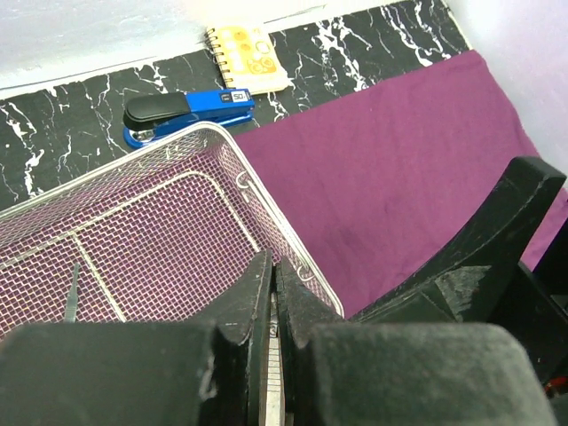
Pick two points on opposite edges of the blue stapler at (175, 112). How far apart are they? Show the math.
Physical size ≈ 14.5 cm
Endpoints: (124, 125), (250, 95)
Size in pixels = sqrt((250 - 124)^2 + (125 - 95)^2) = 130 px
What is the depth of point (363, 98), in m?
0.493
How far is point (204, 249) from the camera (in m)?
0.385
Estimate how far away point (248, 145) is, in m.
0.428
